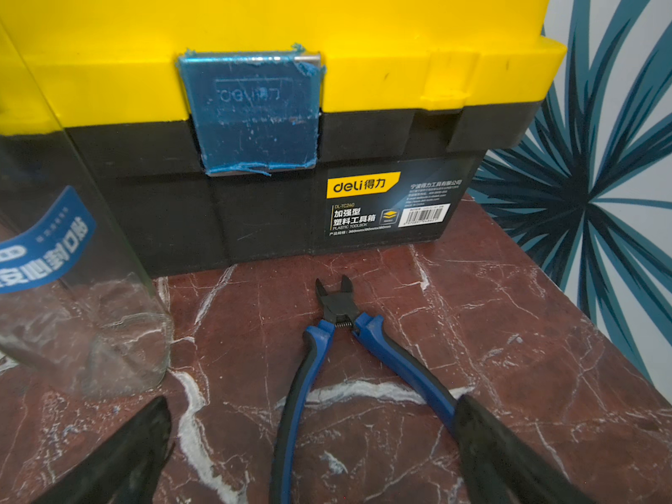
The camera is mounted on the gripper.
### Kindly provide the distance between the slim corked bottle at (110, 341) and the blue label at (1, 261). [cm] Reply in plain English.
The estimated distance from the blue label at (1, 261) to the slim corked bottle at (110, 341) is 6.2cm.

### What depth does the camera see the slim corked bottle at (110, 341) at? [cm] Reply in plain English.
In camera coordinates, the slim corked bottle at (110, 341) has a depth of 13.1cm.

### Estimate the distance from the camera to the blue label at (1, 261). [cm] Reply in plain English.
Looking through the camera, the blue label at (1, 261) is about 8.2cm away.

### What's the distance from my viewpoint to pixel (222, 446)? [cm] Reply in plain English.
Judging by eye, pixel (222, 446) is 16.0cm from the camera.

### Say which is more distant from the camera: pixel (50, 410) or pixel (607, 457). Reply in plain English.
Comparing pixel (50, 410) with pixel (607, 457), the object at greater depth is pixel (607, 457).

### In this image, is pixel (289, 22) over 20cm away from the camera?
No

### Of the two, pixel (245, 274) and pixel (500, 66), which one is farther back? Reply in plain English.
Comparing pixel (500, 66) and pixel (245, 274), the more distant object is pixel (245, 274).

### What's the camera depth reading for pixel (462, 134)? [cm] Reply in plain English.
Along the camera's viewing axis, pixel (462, 134) is 18.4cm out.

